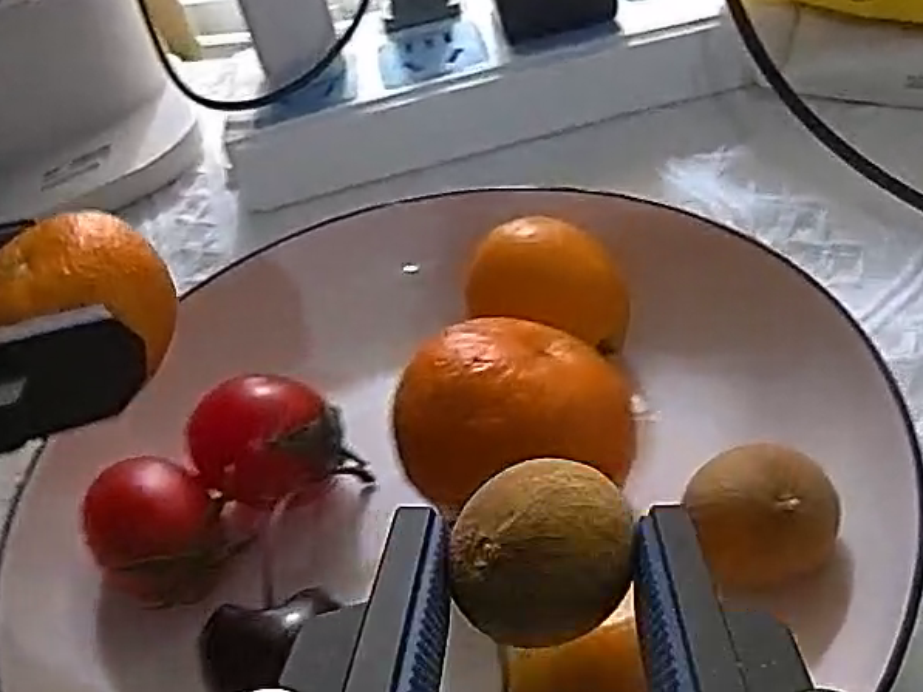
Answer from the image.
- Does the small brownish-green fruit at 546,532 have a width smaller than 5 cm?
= yes
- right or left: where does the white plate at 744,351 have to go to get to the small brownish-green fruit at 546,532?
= left
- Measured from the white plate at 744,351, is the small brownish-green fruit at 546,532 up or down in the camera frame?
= down
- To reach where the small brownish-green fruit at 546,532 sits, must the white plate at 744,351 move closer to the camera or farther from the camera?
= closer
